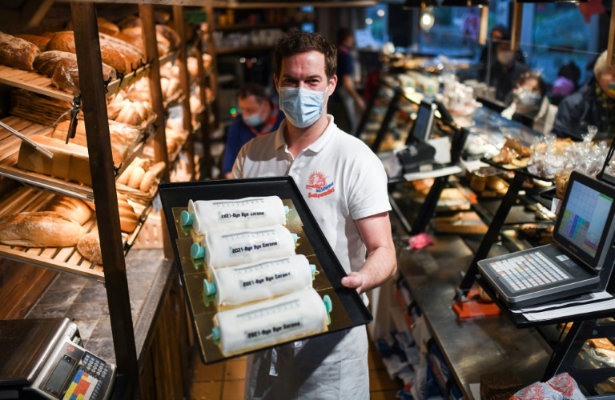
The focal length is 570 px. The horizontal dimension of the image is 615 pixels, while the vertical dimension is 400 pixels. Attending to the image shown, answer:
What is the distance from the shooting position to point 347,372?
2113 mm

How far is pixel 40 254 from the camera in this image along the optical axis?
206 cm

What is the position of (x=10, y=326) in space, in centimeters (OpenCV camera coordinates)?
(-101, 43, 193)

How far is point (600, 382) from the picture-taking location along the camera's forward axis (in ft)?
6.99

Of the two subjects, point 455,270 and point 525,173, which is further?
point 455,270

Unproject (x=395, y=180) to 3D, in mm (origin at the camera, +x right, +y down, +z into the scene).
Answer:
(565, -125, 3641)

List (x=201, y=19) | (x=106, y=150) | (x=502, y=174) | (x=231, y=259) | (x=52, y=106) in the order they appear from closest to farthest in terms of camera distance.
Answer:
(x=231, y=259) < (x=106, y=150) < (x=52, y=106) < (x=502, y=174) < (x=201, y=19)

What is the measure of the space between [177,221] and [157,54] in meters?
1.75

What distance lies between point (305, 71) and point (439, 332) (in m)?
1.53

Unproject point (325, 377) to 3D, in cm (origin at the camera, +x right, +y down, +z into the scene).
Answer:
(7, 66, 211)

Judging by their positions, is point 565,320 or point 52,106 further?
point 52,106

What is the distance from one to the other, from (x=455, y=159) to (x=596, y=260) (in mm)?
1772

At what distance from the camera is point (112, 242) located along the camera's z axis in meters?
1.98

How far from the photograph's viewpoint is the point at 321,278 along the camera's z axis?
5.51ft

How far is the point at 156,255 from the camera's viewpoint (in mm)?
3455

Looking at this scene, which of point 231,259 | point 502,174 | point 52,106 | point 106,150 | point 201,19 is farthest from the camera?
point 201,19

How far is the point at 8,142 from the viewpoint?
7.04ft

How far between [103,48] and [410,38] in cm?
804

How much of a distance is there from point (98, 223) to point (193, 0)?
1.22m

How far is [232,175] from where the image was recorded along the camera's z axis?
2.32m

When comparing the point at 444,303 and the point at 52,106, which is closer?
the point at 52,106

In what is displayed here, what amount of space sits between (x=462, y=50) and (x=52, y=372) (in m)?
7.74

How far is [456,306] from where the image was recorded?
9.80 feet
